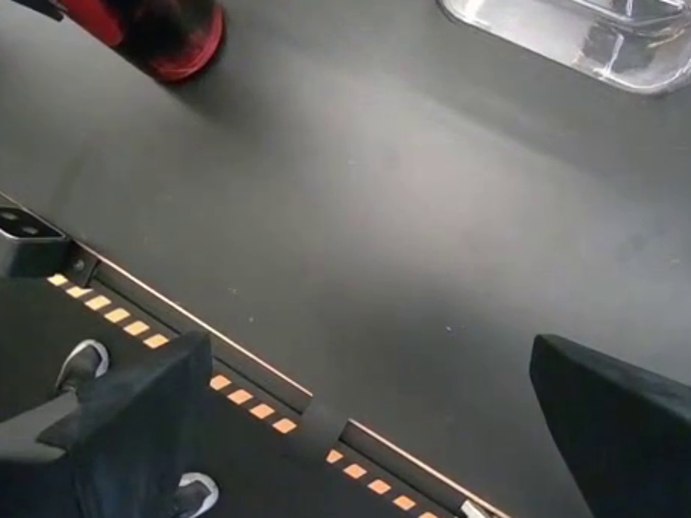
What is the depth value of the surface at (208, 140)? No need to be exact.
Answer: 30 cm
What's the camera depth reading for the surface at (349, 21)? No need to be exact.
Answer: 29 cm
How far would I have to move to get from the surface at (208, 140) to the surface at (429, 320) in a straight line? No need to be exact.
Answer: 17 cm
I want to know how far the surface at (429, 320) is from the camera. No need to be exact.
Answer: 28 cm
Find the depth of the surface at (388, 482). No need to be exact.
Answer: 28 cm
